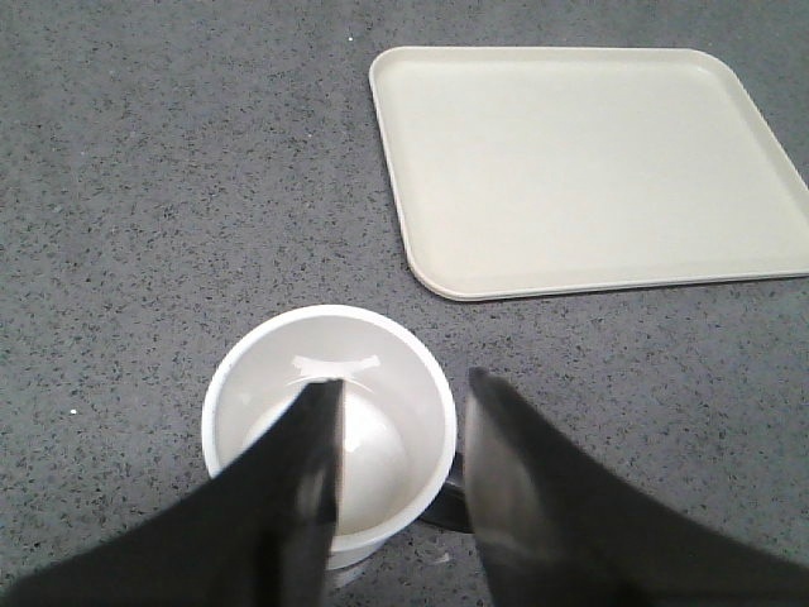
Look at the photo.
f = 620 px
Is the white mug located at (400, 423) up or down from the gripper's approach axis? Down
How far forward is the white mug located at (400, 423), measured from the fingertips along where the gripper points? Approximately 158 millimetres
